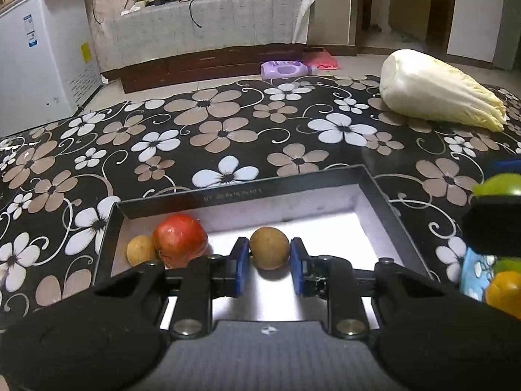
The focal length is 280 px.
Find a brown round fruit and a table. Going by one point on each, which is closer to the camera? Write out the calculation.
Brown round fruit: pixel (269, 252), depth ≈ 14.6 cm
Table: pixel (196, 132), depth ≈ 30.0 cm
Compare the depths: 14.6 < 30.0
Closer: brown round fruit
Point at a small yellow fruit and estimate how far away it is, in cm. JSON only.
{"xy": [139, 250], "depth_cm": 15.7}
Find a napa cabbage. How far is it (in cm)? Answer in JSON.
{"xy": [441, 90], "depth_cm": 26.7}
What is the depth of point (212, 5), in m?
1.26
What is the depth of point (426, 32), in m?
2.14
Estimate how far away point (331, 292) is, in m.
0.08
